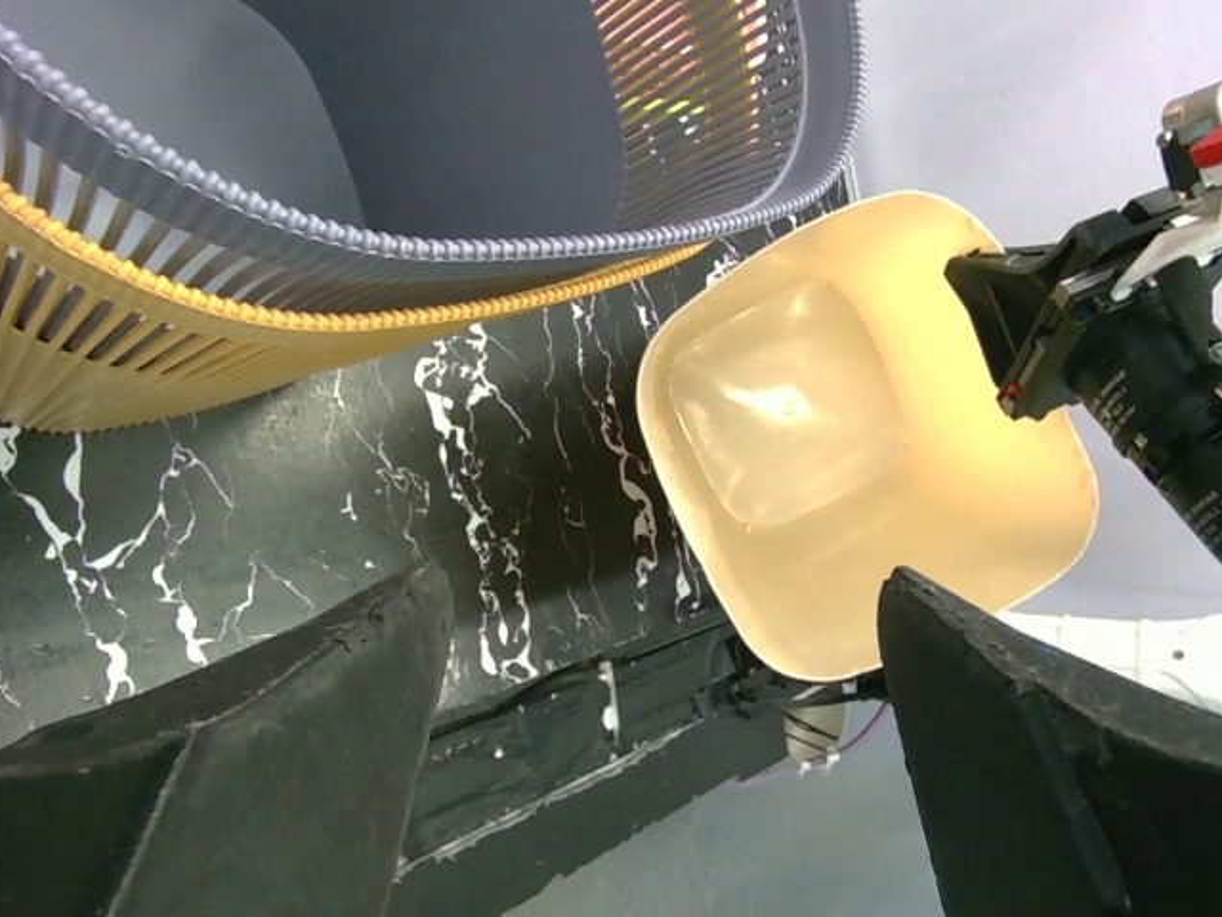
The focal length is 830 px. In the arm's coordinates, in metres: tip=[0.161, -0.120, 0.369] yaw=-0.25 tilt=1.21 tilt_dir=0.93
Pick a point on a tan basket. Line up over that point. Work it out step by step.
Tan basket: pixel (79, 344)
Going straight down, the gripper lands at: (149, 592)
Error right in the picture ≈ -0.069 m
Error up in the picture ≈ 0.061 m
Picture right, in the arm's axes = (cos(yaw), sin(yaw)) = (cos(-0.25), sin(-0.25)) = (0.969, -0.247)
Picture up, in the arm's axes = (-sin(yaw), cos(yaw)) = (0.247, 0.969)
Move = error right × picture right + error up × picture up = -0.069 × (0.969, -0.247) + 0.061 × (0.247, 0.969) = (-0.052, 0.076) m
Target = tip + move = (0.161, -0.120) + (-0.052, 0.076) = (0.109, -0.044) m
Length of the move = √((-0.052)² + 0.076²) = 0.092 m
Lined up already (within 0.02 m)? 0.092 ≥ 0.02, so no
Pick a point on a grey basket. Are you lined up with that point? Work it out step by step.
Grey basket: pixel (545, 138)
Going straight down, the gripper lands at: (149, 592)
Error right in the picture ≈ 0.081 m
Error up in the picture ≈ 0.186 m
Picture right, in the arm's axes = (cos(yaw), sin(yaw)) = (cos(-0.25), sin(-0.25)) = (0.969, -0.247)
Picture up, in the arm's axes = (-sin(yaw), cos(yaw)) = (0.247, 0.969)
Move = error right × picture right + error up × picture up = 0.081 × (0.969, -0.247) + 0.186 × (0.247, 0.969) = (0.124, 0.160) m
Target = tip + move = (0.161, -0.120) + (0.124, 0.160) = (0.285, 0.040) m
Length of the move = √(0.124² + 0.160²) = 0.202 m
Lined up (within 0.02 m)? 0.202 ≥ 0.02, so no
